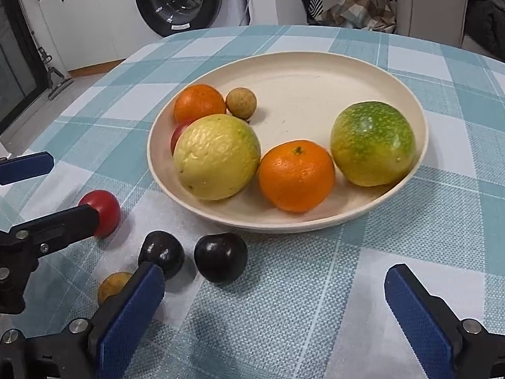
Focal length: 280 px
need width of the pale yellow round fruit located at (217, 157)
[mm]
Maybe 47 millimetres.

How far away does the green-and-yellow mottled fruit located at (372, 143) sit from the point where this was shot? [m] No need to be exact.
Somewhere near 0.13 metres.

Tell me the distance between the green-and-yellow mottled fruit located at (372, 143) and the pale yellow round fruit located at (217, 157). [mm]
Roughly 77 millimetres.

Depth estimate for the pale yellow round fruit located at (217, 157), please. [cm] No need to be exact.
I'd say 14 centimetres.

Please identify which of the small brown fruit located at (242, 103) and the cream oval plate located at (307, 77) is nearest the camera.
Looks like the small brown fruit.

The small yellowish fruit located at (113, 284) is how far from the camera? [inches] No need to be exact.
5 inches from the camera.

